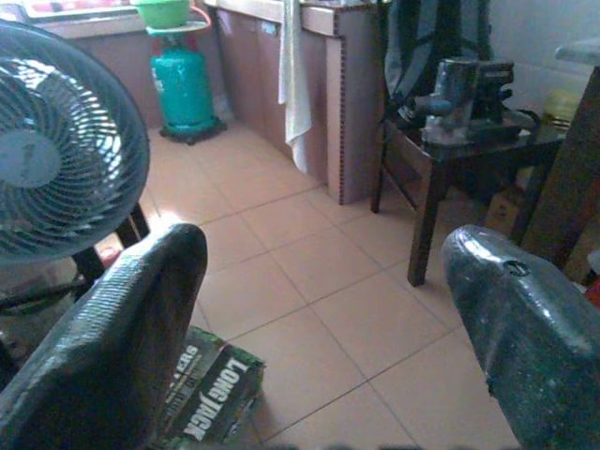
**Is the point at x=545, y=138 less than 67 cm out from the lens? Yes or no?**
No

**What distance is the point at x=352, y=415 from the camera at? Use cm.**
Estimated at 79.5 cm.

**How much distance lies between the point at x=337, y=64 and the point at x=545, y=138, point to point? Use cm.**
Looks like 60.3 cm.

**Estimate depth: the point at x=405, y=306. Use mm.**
I'd estimate 1001 mm.

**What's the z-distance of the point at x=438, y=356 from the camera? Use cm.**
I'd say 88.7 cm.

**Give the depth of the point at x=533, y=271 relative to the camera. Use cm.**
Estimated at 6.9 cm.

